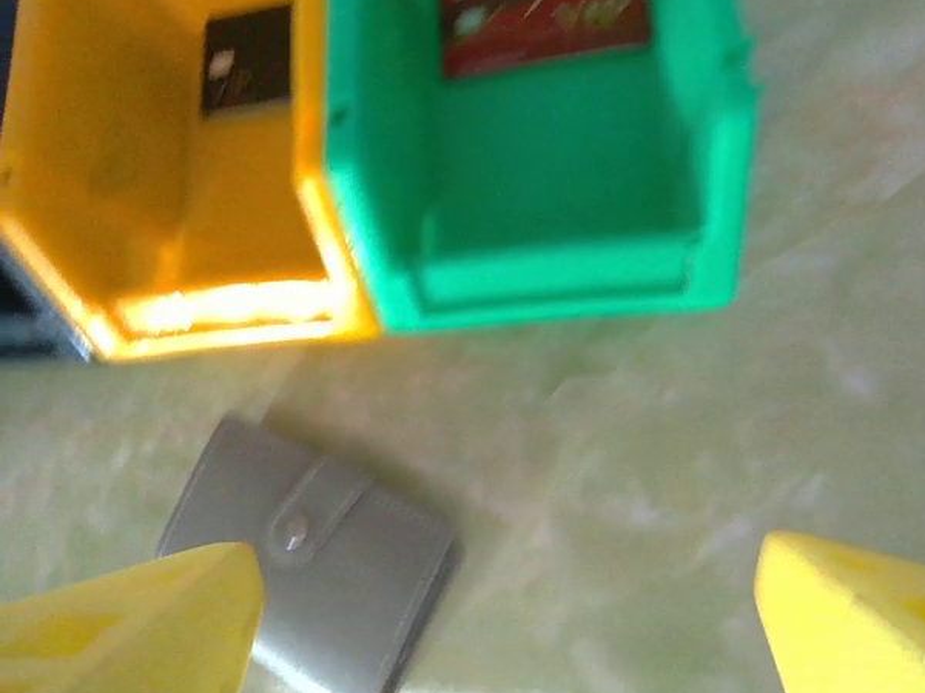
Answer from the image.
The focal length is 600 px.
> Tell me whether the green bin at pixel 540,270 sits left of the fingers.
no
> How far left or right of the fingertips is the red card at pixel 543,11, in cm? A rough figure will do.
right: 2 cm
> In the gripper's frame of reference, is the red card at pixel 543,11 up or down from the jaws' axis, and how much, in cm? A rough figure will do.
up: 9 cm
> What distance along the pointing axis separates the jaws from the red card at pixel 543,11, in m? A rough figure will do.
around 0.22 m
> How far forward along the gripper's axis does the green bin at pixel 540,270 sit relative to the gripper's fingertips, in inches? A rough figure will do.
around 5 in
